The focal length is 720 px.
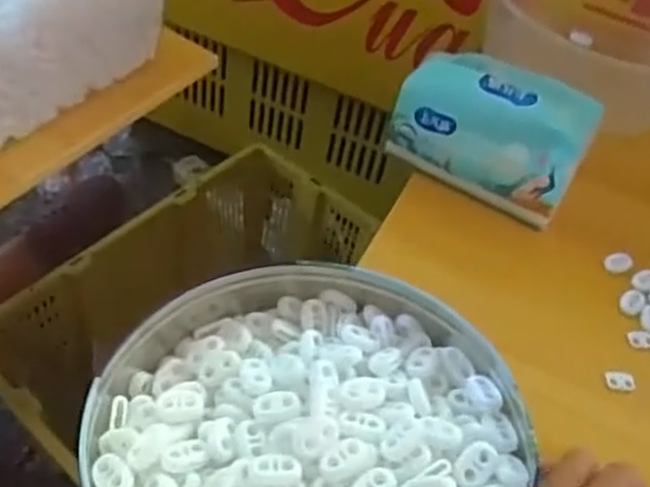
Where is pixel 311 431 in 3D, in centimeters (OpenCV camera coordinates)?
(-0.6, 8.4, 32.0)

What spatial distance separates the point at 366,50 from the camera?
0.932 m

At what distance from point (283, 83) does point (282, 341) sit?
830mm

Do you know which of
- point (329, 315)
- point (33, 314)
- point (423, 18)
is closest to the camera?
point (329, 315)

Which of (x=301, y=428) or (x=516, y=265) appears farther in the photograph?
(x=516, y=265)

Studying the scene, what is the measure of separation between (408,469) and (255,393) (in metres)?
0.079

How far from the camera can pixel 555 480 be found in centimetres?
38.7

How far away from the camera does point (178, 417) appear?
339 millimetres

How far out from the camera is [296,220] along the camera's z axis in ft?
3.266

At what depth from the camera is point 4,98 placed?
19.65 inches

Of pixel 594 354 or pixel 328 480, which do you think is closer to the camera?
pixel 328 480

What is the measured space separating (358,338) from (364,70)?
2.128 ft

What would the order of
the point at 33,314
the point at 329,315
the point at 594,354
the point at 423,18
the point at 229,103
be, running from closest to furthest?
1. the point at 329,315
2. the point at 594,354
3. the point at 33,314
4. the point at 423,18
5. the point at 229,103

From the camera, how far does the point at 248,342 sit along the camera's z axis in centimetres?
37.0

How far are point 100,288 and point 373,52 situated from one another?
0.456 meters

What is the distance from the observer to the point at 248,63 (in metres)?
1.154

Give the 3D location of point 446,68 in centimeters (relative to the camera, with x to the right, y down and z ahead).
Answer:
(9.2, -13.2, 53.9)

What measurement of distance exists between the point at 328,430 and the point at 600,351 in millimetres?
255

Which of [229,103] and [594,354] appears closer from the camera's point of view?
[594,354]

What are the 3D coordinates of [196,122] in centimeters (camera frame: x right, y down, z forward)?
(-22.0, -20.8, 121.9)

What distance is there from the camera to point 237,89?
3.860 ft

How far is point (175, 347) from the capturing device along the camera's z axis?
1.271ft

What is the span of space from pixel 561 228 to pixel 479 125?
0.107 meters
